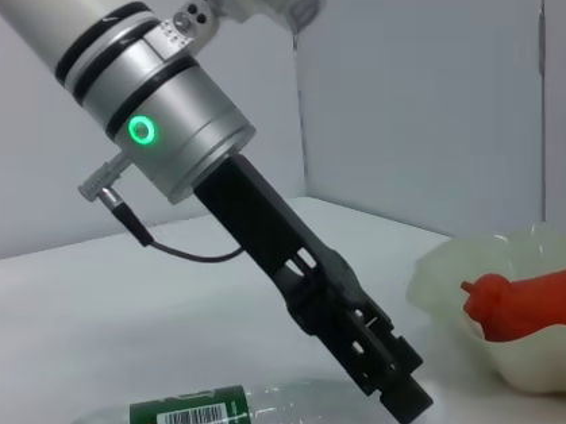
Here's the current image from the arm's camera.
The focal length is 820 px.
is the spot at column 33, row 235 further away than 50 cm from cam
1. No
2. Yes
Answer: 2
Report the depth value at the spot at column 288, row 73.
1. 425.0 cm
2. 102.5 cm
3. 208.7 cm
4. 865.5 cm
Answer: 2
What's the distance between the spot at column 416, row 372 and the spot at column 326, row 70?
1. 51.7 cm
2. 34.8 cm
Answer: 1
Give the depth of the spot at column 518, row 50 relative to the camera.
1. 104.7 cm
2. 68.2 cm
Answer: 2
